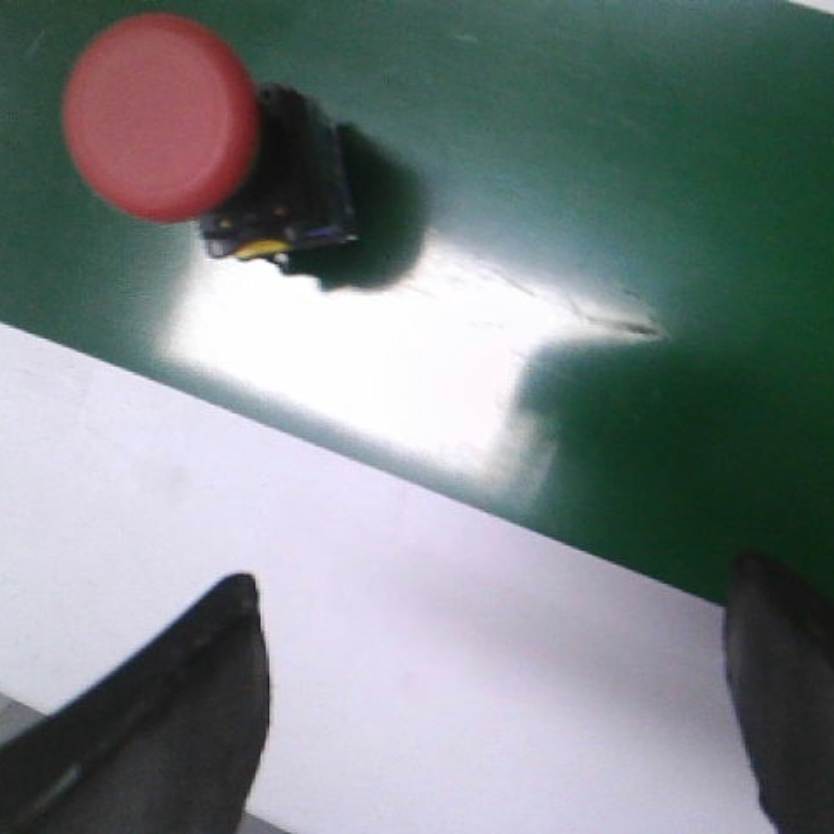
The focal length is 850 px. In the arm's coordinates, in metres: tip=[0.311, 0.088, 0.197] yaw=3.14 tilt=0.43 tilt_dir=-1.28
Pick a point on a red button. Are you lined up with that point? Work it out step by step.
Red button: at (162, 120)
Where the gripper would land: (553, 541)
Gap right in the picture ≈ -0.065 m
Gap up in the picture ≈ 0.088 m
Picture right, in the arm's axes = (cos(yaw), sin(yaw)) = (cos(3.14), sin(3.14)) = (-1.000, 0.002)
Picture up, in the arm's axes = (-sin(yaw), cos(yaw)) = (-0.002, -1.000)
Move = gap right × picture right + gap up × picture up = -0.065 × (-1.000, 0.002) + 0.088 × (-0.002, -1.000) = (0.065, -0.088) m
Target = tip + move = (0.311, 0.088) + (0.065, -0.088) = (0.376, 0.000) m
Distance to move = √(0.065² + (-0.088)²) = 0.109 m
Lined up (within 0.02 m)? 0.109 ≥ 0.02, so no
